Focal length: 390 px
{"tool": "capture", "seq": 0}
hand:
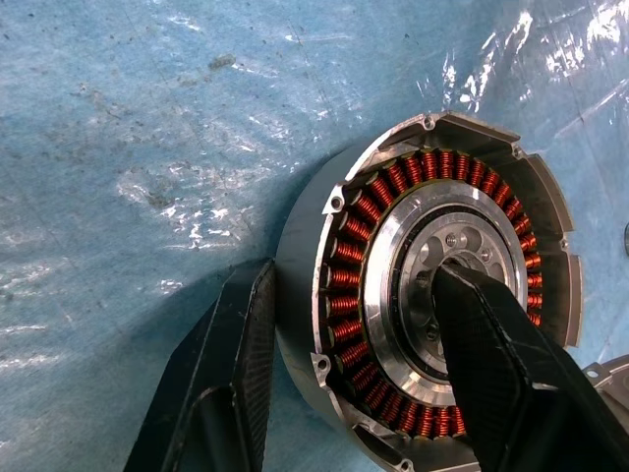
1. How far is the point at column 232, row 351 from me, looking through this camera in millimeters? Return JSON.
{"estimate_mm": 65}
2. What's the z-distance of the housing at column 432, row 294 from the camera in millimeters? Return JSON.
{"estimate_mm": 103}
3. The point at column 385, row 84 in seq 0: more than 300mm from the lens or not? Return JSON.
{"estimate": false}
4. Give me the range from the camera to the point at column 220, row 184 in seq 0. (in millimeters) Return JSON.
{"estimate_mm": 101}
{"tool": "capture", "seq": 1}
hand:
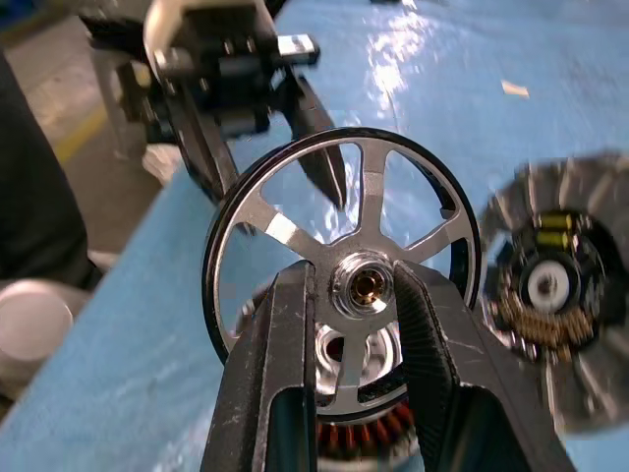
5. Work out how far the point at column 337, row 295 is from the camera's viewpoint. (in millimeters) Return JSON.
{"estimate_mm": 105}
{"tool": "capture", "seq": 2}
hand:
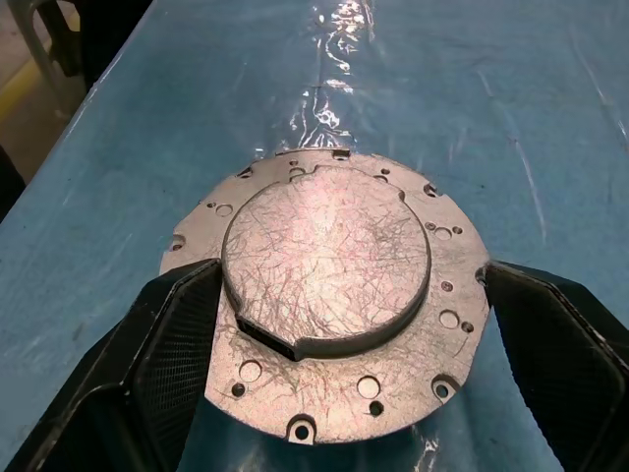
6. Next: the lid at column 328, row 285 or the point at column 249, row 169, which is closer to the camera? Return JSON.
{"estimate": "lid at column 328, row 285"}
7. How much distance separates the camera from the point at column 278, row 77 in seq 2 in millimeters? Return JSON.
{"estimate_mm": 244}
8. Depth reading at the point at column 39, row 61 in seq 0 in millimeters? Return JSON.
{"estimate_mm": 81}
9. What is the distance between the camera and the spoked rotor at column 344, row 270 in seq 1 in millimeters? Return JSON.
{"estimate_mm": 104}
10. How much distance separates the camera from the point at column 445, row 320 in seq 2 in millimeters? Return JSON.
{"estimate_mm": 98}
